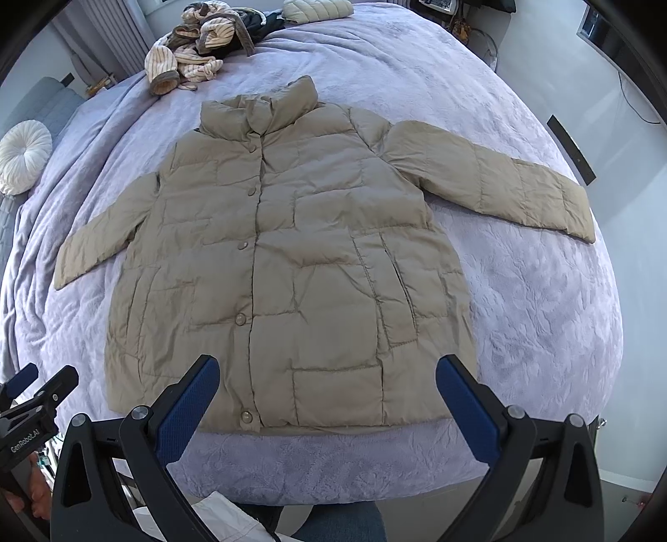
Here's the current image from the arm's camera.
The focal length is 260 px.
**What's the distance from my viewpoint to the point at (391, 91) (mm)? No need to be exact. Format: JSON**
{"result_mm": 444}

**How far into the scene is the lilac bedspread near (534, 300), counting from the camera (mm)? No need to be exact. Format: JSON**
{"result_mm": 296}

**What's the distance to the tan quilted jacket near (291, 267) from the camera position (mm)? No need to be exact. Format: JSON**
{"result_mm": 321}

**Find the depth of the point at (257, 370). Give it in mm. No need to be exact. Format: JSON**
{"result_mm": 276}

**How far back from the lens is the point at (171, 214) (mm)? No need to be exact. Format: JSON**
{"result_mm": 378}

